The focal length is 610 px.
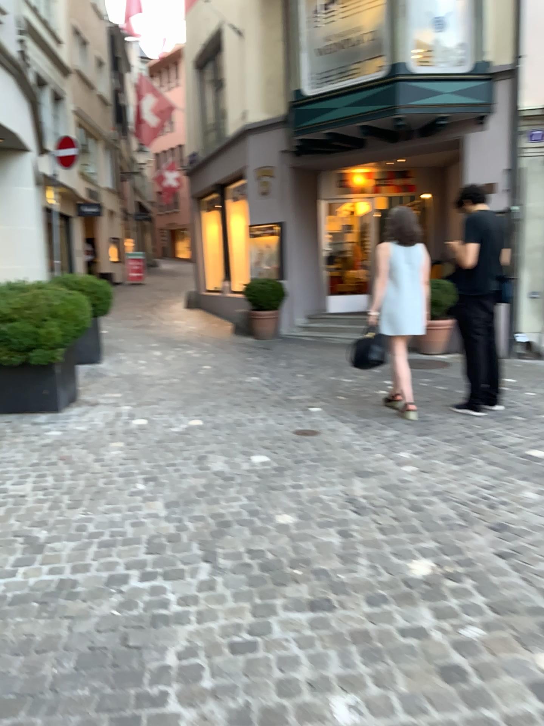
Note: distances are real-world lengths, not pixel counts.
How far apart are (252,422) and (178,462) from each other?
3.52 ft

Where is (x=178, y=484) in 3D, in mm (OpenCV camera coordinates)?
(-539, 757, 3543)

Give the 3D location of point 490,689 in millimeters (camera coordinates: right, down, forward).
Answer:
(662, 1008, 1834)

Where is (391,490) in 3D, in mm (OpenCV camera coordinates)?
(681, 768, 3441)

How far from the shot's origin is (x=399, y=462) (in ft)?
12.9

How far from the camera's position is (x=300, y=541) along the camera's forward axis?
282 cm

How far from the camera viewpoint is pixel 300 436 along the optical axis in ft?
14.8

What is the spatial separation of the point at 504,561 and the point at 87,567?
5.86 ft

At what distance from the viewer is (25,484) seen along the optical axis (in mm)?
3529

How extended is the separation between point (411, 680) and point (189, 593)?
0.91 metres

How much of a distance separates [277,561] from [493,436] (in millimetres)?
2477

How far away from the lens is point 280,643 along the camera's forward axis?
6.74ft

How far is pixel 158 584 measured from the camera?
2.45 m

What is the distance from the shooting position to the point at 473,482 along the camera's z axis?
3553mm

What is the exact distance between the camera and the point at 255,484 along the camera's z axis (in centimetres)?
355

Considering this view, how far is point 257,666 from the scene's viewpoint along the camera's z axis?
194cm

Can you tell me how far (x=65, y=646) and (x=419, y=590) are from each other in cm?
132
